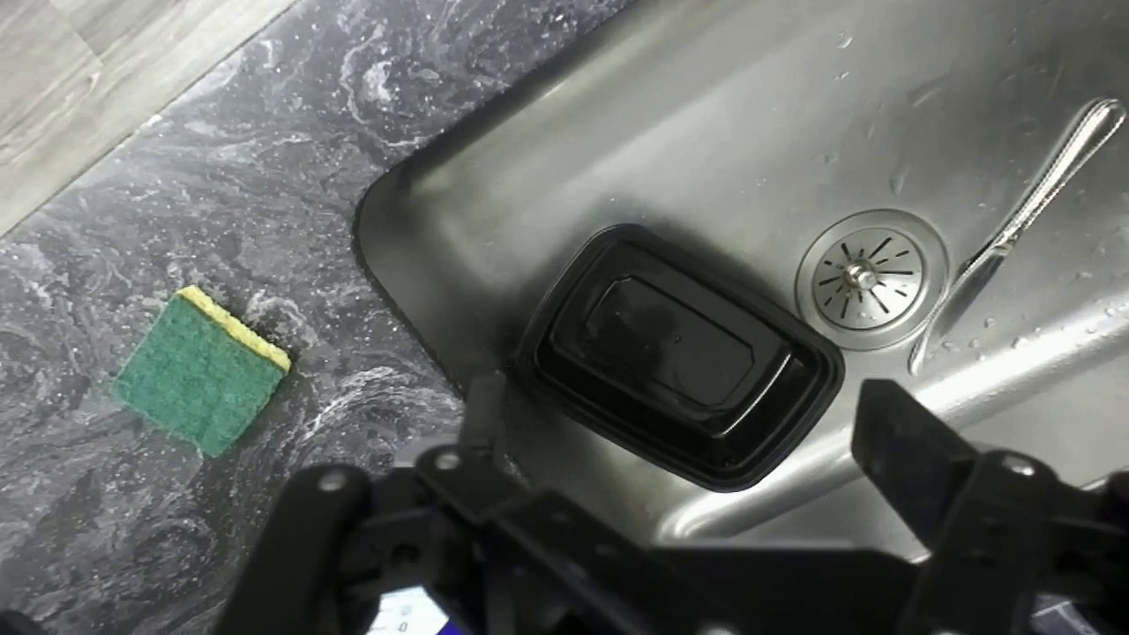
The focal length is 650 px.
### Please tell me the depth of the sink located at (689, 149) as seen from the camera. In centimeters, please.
47.6 centimeters

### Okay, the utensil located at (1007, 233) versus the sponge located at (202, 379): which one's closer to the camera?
The sponge

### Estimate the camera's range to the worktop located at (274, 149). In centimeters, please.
32.6 centimeters

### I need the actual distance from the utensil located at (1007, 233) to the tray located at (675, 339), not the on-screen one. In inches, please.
10.2 inches

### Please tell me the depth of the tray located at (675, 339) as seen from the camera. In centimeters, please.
50.9 centimeters

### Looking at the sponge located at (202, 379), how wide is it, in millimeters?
72 millimeters

